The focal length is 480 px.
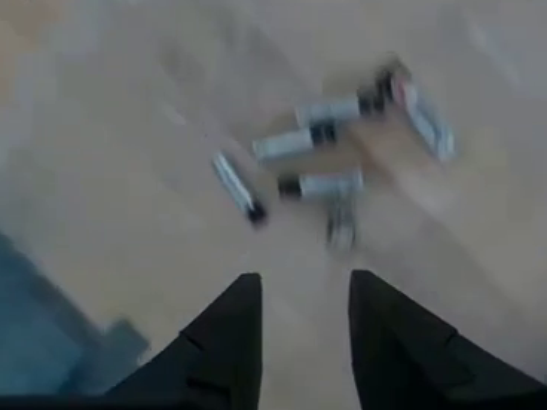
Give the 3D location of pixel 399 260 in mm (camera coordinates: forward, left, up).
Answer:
(259, -66, -30)

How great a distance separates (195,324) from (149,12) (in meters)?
0.218

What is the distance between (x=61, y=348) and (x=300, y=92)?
22.1 centimetres

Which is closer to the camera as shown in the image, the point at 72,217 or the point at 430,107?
the point at 430,107

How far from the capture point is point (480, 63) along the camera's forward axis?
0.763ft

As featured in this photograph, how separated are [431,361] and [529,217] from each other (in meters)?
0.208

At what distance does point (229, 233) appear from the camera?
270 millimetres

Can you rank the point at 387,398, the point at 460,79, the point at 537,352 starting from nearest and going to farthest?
1. the point at 387,398
2. the point at 460,79
3. the point at 537,352

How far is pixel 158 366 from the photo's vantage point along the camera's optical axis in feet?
0.208

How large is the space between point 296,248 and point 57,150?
149mm

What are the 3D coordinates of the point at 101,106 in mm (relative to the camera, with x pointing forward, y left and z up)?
(265, 96, 55)

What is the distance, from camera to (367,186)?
0.831 ft

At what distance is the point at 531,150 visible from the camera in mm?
238

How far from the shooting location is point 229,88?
0.826 ft

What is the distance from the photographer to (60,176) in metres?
0.278

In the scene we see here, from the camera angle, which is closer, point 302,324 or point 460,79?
point 460,79

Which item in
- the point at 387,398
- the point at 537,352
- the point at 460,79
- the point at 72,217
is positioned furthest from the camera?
the point at 72,217

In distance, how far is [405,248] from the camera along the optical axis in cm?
25.7

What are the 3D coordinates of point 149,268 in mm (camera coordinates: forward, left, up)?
(283, 74, -37)

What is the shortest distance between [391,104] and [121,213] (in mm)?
161

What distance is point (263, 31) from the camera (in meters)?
0.243

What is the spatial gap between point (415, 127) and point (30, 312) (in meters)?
0.258
